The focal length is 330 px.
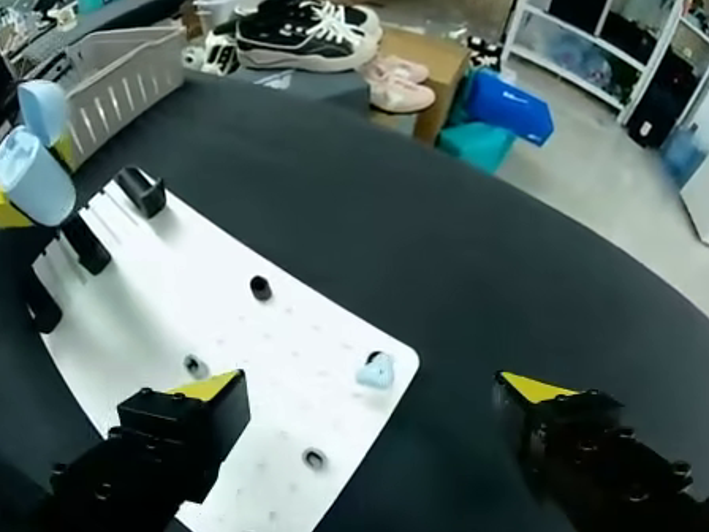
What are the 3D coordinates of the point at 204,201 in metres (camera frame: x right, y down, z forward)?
(-0.120, -0.050, 0.244)

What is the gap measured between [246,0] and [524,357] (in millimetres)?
1837

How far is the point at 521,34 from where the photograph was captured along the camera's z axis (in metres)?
2.080

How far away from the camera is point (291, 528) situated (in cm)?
12.8

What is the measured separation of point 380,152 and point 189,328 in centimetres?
21.1

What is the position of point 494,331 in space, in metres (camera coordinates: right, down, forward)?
(0.090, 0.043, 0.199)

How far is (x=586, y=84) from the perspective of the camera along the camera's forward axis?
1.947 metres

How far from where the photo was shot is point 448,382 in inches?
7.12

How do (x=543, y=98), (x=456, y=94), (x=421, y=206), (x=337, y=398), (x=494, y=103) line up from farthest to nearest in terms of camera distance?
(x=543, y=98), (x=456, y=94), (x=494, y=103), (x=421, y=206), (x=337, y=398)

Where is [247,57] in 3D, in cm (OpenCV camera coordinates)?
(-22.8, -42.8, 57.0)

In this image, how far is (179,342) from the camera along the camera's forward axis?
17.6 centimetres

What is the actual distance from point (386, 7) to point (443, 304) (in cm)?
378.3

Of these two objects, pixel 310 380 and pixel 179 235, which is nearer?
pixel 310 380

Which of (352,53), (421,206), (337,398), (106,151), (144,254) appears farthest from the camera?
(352,53)

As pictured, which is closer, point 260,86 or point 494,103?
point 260,86

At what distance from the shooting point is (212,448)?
0.075 m

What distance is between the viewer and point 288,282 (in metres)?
0.201

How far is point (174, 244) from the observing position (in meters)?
0.212

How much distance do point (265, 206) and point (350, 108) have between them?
449 mm

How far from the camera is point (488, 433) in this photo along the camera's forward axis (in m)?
0.164

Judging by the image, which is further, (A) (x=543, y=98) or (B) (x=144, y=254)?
(A) (x=543, y=98)

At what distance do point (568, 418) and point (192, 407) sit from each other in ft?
0.296

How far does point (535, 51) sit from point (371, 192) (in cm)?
298.4
